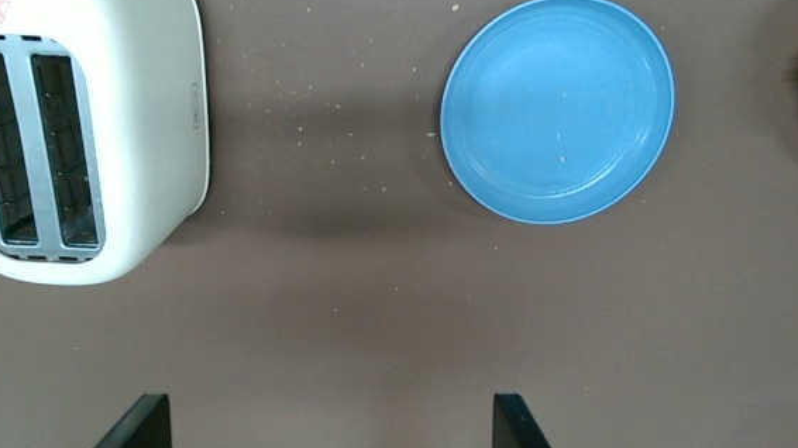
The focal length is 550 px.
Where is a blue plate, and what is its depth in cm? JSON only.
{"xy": [559, 95], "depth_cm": 47.9}
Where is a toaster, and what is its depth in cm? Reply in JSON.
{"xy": [61, 52], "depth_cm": 32.5}
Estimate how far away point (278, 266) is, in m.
0.551
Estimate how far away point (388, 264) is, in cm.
54.6
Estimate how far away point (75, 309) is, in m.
0.575
